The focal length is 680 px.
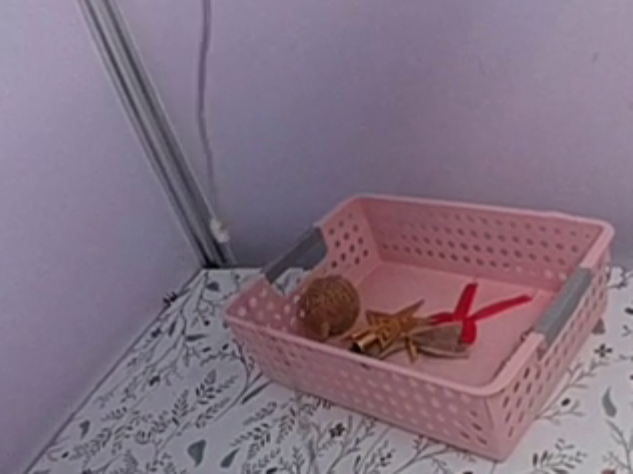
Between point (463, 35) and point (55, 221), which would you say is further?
point (55, 221)

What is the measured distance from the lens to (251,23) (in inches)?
27.94

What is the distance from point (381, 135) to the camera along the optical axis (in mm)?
716

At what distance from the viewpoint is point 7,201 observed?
68.7 cm

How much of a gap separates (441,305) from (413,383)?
192 millimetres

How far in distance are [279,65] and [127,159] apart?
23.9cm

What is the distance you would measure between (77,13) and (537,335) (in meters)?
0.64

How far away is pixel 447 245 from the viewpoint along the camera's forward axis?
2.160ft

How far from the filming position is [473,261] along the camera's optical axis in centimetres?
64.4

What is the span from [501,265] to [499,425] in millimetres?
222

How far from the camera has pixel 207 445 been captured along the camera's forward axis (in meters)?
0.59

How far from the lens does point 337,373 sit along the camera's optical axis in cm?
52.6

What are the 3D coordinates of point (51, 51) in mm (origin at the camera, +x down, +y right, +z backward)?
(-216, -307, -732)

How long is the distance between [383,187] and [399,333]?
200 millimetres

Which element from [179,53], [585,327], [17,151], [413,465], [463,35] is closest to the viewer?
[413,465]

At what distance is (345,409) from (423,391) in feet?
0.41

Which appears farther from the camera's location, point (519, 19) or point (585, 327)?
point (519, 19)

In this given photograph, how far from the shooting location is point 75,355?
0.75 m

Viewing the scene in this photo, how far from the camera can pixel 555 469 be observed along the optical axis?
1.421 feet

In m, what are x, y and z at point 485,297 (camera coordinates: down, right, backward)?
(0.055, 0.158, -0.621)

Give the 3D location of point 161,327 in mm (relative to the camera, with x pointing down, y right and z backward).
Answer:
(105, -186, -799)

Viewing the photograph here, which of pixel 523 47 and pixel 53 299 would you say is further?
pixel 53 299

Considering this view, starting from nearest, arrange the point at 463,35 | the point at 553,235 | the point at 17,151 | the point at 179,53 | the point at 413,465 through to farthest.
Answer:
1. the point at 413,465
2. the point at 553,235
3. the point at 463,35
4. the point at 17,151
5. the point at 179,53
